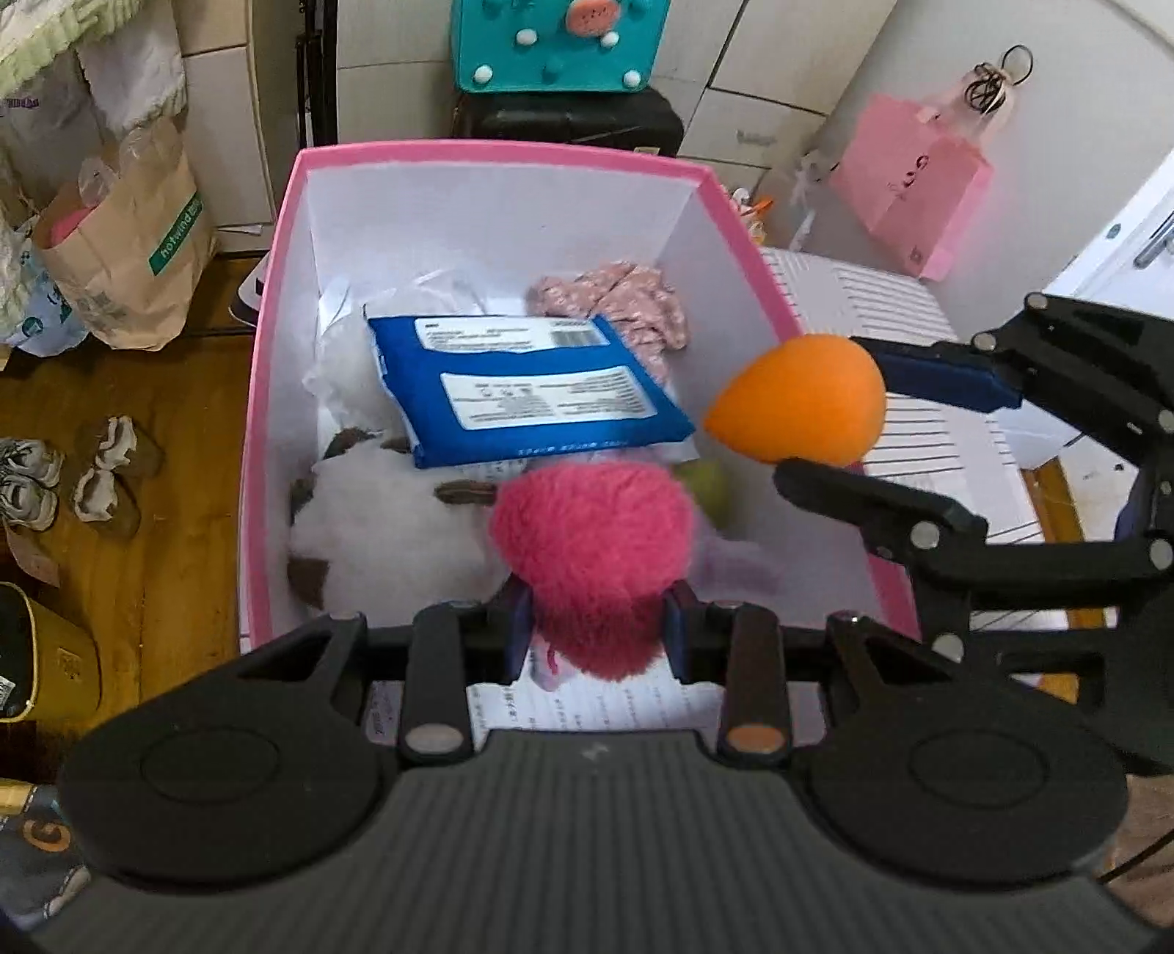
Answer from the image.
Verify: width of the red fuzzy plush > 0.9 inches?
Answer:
yes
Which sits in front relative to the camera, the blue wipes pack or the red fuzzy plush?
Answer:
the red fuzzy plush
